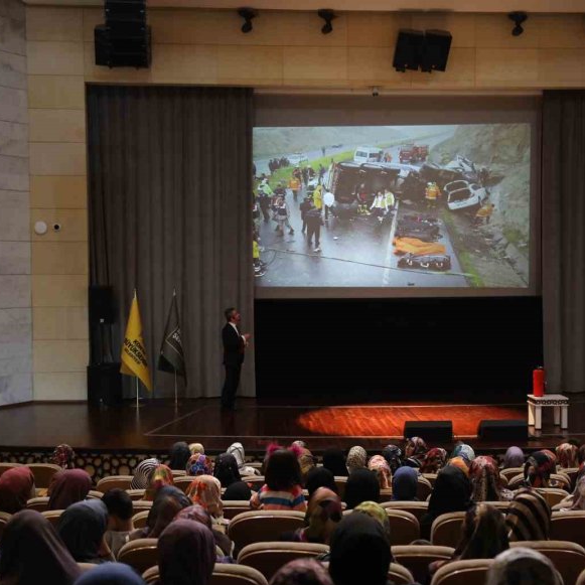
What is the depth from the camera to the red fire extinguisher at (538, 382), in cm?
978.9
